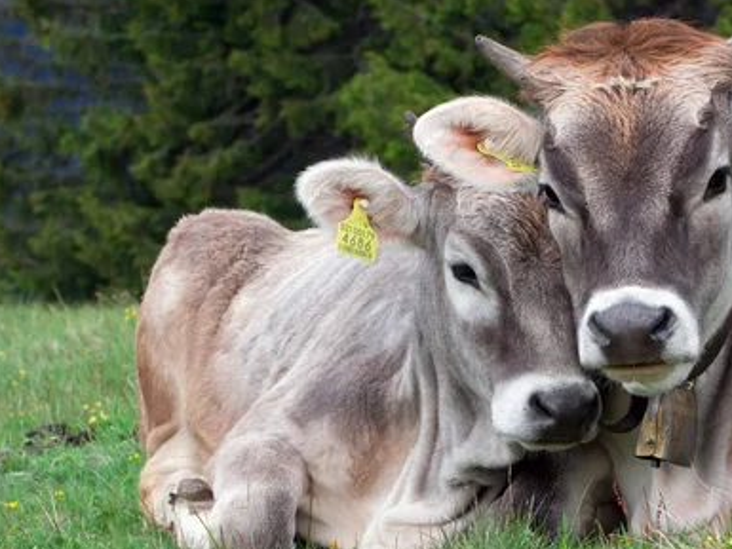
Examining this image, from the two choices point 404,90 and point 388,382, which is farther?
point 404,90

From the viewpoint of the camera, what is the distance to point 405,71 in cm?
4787

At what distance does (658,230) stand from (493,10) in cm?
3407

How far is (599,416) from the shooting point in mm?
11292

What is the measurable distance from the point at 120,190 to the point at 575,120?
4949 centimetres

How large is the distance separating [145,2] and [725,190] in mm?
47087

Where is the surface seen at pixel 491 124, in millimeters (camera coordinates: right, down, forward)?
(428, -513, 11002)

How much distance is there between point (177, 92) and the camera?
180 ft

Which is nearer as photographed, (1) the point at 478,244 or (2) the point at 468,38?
(1) the point at 478,244

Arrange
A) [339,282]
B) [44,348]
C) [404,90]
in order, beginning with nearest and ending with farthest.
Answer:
[339,282] < [44,348] < [404,90]

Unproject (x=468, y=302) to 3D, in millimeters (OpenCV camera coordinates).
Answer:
(375, 104, 11772)

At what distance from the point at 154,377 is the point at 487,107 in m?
5.55

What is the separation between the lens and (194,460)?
14.8 m

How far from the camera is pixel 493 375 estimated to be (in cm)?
1151

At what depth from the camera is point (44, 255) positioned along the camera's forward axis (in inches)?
2395

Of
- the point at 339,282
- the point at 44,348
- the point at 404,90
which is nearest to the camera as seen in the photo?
the point at 339,282

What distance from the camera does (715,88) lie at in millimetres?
10770

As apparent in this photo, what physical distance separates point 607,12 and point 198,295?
24216 millimetres

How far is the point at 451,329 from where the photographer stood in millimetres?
12018

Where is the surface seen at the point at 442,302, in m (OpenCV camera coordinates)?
(0.29, 0.11, 12.20)

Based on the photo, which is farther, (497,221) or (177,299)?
(177,299)

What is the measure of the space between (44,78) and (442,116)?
54.0m

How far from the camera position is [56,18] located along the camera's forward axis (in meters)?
61.7
